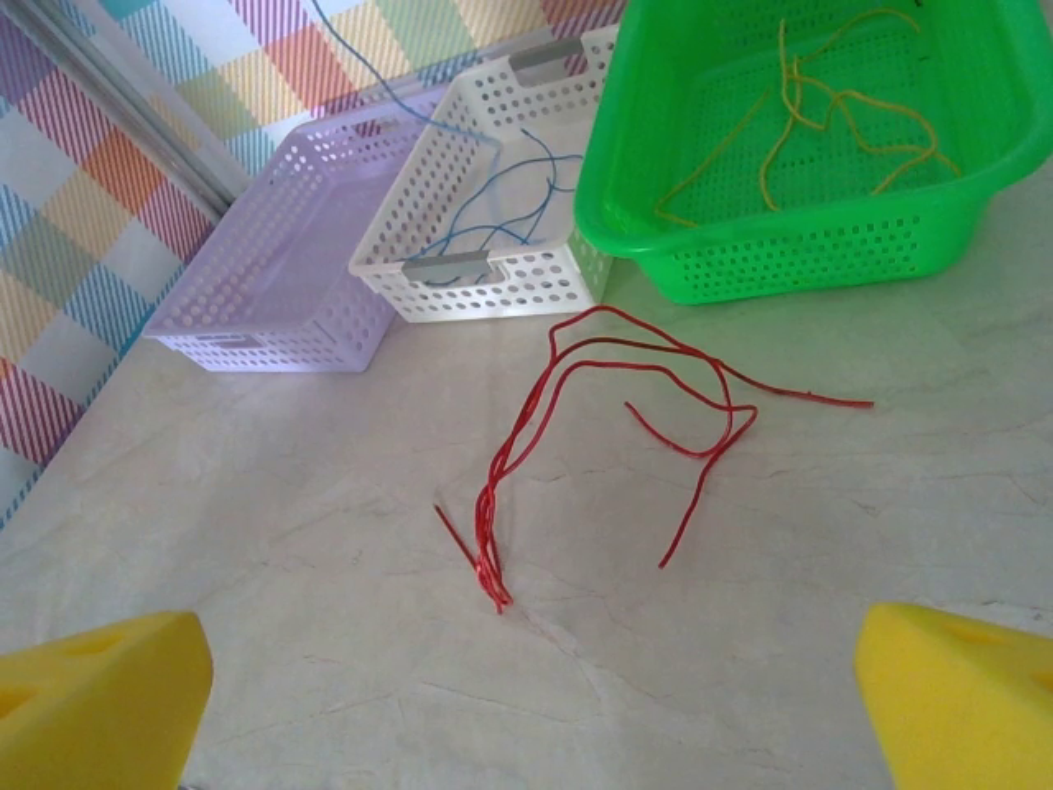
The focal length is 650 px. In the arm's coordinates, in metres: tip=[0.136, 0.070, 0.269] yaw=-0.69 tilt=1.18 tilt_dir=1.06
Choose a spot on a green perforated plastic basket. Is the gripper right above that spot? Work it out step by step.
Green perforated plastic basket: pixel (775, 264)
Where the gripper would land: below the picture
Offset right in the picture ≈ 0.079 m
Offset up in the picture ≈ 0.283 m
Picture right, in the arm's axes = (cos(yaw), sin(yaw)) = (cos(-0.69), sin(-0.69)) = (0.771, -0.637)
Picture up, in the arm's axes = (-sin(yaw), cos(yaw)) = (0.637, 0.771)
Move = offset right × picture right + offset up × picture up = 0.079 × (0.771, -0.637) + 0.283 × (0.637, 0.771) = (0.241, 0.168) m
New position = tip + move = (0.136, 0.070) + (0.241, 0.168) = (0.377, 0.238) m
Distance to move = √(0.241² + 0.168²) = 0.294 m
Lined up (within 0.02 m)? 0.294 ≥ 0.02, so no
